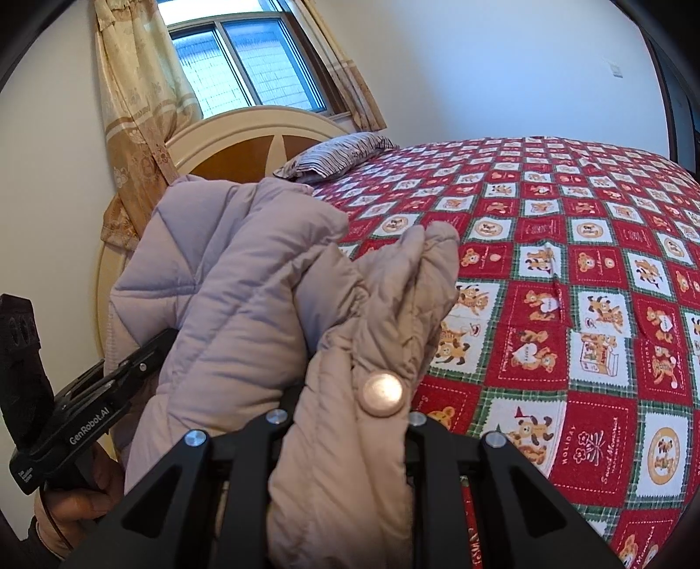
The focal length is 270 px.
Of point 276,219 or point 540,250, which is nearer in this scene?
point 276,219

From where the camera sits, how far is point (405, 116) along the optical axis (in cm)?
170.9

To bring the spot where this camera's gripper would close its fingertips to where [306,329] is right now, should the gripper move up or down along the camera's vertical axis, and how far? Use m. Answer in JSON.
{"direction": "up", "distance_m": 0.024}

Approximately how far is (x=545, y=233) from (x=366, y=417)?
1.414ft

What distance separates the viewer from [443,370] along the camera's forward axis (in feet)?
0.817

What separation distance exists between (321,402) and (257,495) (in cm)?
3.6

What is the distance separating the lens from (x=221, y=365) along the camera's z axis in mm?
93

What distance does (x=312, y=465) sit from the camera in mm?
63

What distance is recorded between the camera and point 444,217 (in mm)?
474

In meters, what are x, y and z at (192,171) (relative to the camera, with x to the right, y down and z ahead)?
(-0.647, -0.554, 0.940)

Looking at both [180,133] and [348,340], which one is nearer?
[348,340]

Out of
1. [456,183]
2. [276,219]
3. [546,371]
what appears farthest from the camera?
[456,183]

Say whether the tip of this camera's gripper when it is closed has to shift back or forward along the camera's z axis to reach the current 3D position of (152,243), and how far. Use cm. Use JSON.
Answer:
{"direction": "forward", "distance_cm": 2.4}

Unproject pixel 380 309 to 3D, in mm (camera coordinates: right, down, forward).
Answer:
(14, 4, 93)

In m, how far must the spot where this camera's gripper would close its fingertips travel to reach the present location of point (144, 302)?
0.145

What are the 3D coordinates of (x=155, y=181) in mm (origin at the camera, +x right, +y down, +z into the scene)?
(-744, -472, 809)

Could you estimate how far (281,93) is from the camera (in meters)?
1.342

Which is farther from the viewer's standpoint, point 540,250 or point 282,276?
point 540,250

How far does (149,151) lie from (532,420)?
129.0 centimetres

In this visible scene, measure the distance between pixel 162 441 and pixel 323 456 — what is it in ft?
0.264

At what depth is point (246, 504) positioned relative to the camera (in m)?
0.046

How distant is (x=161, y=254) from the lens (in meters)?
0.153

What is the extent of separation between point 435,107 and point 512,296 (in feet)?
6.524

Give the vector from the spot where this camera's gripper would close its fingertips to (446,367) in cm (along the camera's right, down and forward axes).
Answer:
(10.5, 3.2, 12.1)

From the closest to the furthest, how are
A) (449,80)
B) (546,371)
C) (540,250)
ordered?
(546,371)
(540,250)
(449,80)

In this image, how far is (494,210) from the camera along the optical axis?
0.442 meters

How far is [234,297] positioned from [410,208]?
0.522 metres
